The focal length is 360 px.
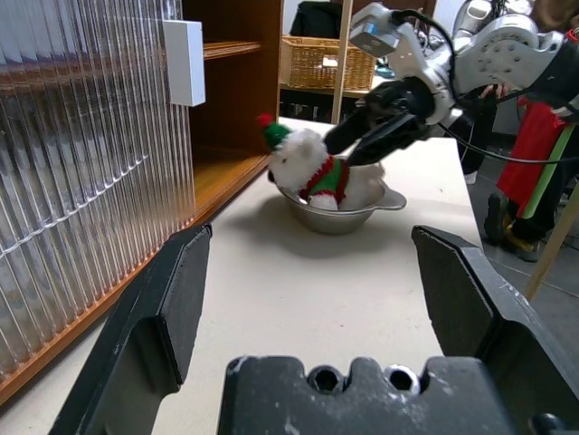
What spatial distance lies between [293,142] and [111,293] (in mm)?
214

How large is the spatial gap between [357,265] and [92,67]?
25.4 cm

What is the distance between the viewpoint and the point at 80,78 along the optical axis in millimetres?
209

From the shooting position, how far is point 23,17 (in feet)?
0.568

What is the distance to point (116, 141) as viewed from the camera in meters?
0.243

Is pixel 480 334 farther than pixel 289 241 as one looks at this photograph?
No

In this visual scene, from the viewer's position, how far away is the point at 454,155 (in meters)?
0.626

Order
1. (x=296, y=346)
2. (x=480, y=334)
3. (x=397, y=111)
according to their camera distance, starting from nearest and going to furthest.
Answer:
(x=480, y=334) < (x=296, y=346) < (x=397, y=111)

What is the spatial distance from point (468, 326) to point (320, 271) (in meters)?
0.245

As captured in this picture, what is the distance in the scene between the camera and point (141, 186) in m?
0.276

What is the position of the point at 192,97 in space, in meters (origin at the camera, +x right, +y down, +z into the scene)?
(-0.077, -0.097, 0.286)

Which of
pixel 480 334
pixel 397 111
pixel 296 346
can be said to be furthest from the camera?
pixel 397 111

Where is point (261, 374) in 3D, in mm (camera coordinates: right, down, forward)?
(-5, 27, 61)

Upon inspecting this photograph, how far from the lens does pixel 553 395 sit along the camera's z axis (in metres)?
0.062

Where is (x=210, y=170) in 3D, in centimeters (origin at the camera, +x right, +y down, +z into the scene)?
(-10.3, -6.2, 46.8)

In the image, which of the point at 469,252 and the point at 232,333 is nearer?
the point at 469,252

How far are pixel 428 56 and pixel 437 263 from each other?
1.098 ft

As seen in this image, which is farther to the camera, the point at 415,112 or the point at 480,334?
the point at 415,112

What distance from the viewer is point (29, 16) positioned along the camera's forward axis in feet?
0.576

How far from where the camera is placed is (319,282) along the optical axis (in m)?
0.310

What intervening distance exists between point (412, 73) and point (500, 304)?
33.6 cm

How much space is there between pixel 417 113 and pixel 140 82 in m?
0.249

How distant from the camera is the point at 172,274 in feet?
0.251
